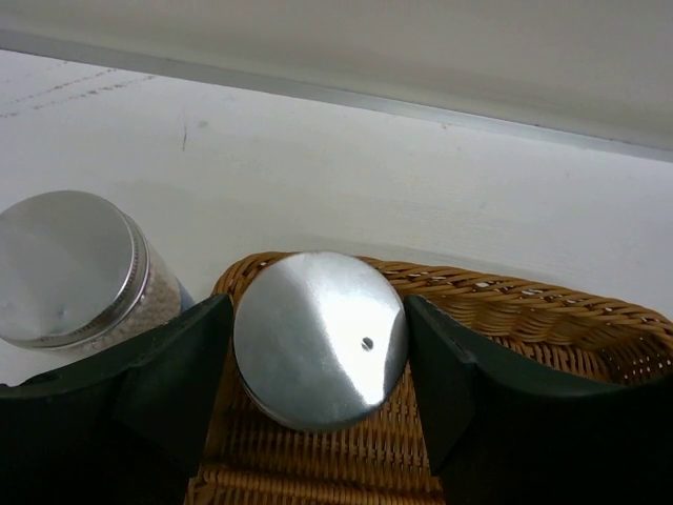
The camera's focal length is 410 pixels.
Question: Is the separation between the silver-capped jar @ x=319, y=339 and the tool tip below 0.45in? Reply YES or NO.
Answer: NO

